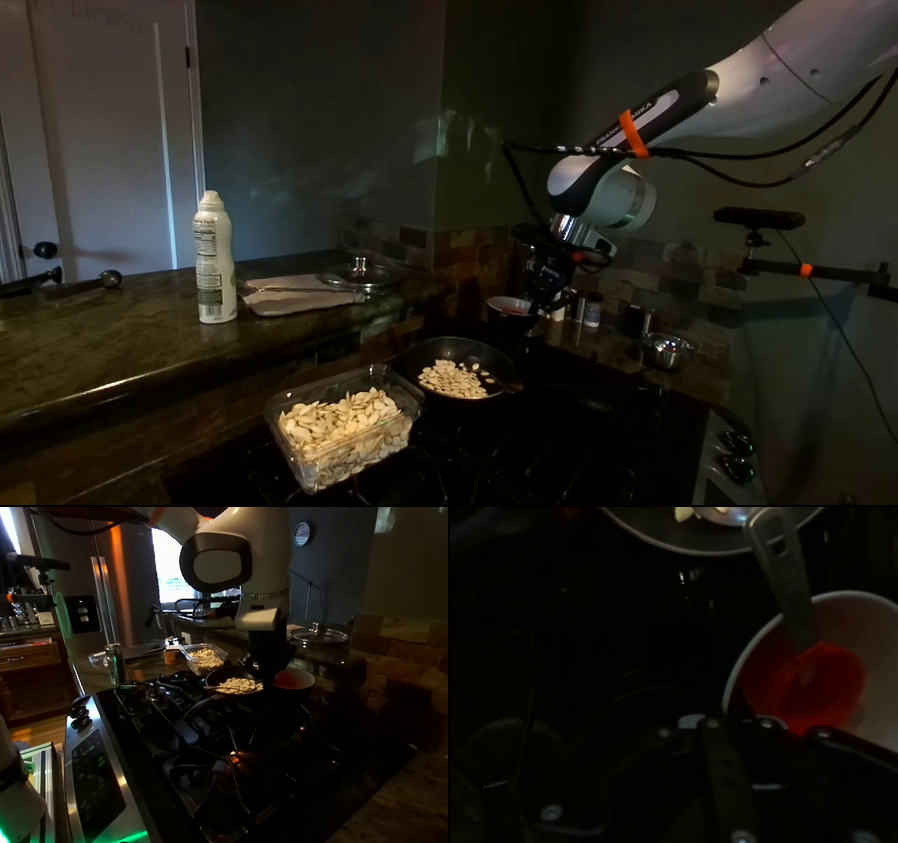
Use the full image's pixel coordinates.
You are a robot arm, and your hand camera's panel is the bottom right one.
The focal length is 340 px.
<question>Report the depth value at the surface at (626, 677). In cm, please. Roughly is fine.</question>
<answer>around 27 centimeters</answer>
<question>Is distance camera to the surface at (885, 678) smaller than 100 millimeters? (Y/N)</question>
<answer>N</answer>
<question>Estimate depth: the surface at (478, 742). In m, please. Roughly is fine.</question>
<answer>around 0.25 meters</answer>
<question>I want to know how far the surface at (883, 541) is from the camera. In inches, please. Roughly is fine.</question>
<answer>around 12 inches</answer>
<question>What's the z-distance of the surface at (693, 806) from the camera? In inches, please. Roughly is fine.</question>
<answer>around 4 inches</answer>
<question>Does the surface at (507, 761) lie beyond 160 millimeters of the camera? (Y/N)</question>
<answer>Y</answer>
